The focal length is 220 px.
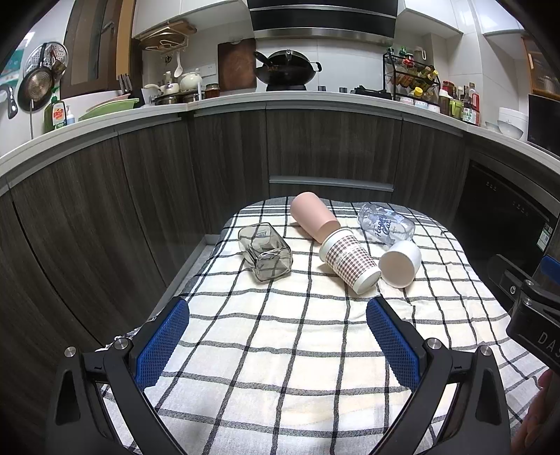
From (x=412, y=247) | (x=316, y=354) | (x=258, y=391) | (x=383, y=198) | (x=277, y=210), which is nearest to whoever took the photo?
(x=258, y=391)

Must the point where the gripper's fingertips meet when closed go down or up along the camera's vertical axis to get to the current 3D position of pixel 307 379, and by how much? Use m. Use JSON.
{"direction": "down", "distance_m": 0.126}

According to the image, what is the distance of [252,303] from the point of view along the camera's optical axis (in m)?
0.306

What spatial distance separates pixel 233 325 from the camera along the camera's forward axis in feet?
0.887

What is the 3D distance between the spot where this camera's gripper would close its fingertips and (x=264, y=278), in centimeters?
21.2

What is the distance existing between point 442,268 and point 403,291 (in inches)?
5.24

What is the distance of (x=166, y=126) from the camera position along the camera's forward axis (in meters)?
0.714

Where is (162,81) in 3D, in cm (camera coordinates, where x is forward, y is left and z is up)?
(103.8, 79.8, 108.4)

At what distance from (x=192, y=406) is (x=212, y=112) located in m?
1.019

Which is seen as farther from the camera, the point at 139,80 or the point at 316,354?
the point at 139,80

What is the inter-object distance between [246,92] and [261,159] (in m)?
0.704

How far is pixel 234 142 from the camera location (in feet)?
2.944

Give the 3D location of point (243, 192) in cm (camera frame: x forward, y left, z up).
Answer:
(103.5, 17.1, 22.4)

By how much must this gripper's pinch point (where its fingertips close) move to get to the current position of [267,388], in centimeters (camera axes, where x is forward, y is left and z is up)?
(6.5, 1.1, -13.2)

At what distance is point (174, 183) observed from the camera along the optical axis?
849mm

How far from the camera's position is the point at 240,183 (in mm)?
1010

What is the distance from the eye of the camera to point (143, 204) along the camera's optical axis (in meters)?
0.667

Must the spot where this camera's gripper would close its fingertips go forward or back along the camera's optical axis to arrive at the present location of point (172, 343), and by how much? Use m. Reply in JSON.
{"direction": "back", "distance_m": 0.048}

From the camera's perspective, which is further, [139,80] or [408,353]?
[139,80]

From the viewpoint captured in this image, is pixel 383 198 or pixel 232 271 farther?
pixel 383 198

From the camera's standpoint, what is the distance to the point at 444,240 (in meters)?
0.423

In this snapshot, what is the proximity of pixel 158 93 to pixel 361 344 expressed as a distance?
1.695 metres

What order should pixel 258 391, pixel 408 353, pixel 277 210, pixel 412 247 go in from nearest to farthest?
1. pixel 408 353
2. pixel 258 391
3. pixel 412 247
4. pixel 277 210

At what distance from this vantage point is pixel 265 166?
0.944 m

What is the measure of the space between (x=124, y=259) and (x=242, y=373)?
0.610m

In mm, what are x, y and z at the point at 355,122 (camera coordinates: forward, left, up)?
(769, -328, 484)

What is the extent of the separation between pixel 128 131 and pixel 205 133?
1.387 ft
